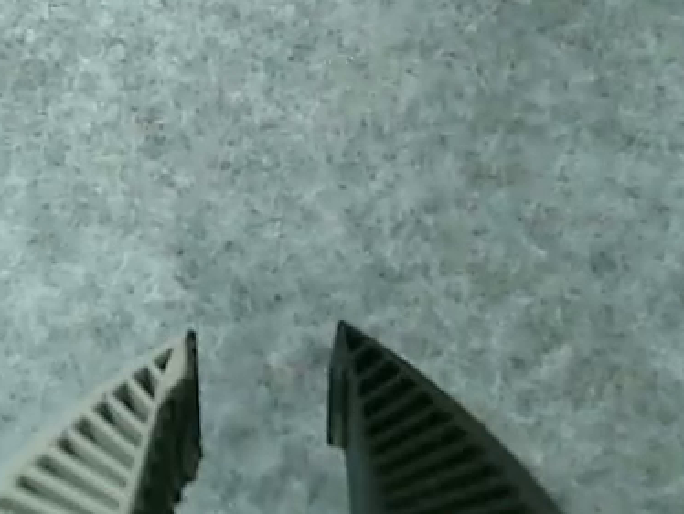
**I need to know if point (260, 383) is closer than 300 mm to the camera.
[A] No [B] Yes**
[B] Yes

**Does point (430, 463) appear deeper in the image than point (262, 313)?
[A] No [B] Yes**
[A] No

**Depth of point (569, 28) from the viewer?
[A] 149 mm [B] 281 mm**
[A] 149 mm

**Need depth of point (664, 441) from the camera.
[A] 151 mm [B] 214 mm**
[A] 151 mm

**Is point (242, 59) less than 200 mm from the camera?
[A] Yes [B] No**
[A] Yes

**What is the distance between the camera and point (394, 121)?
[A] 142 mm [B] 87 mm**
[A] 142 mm

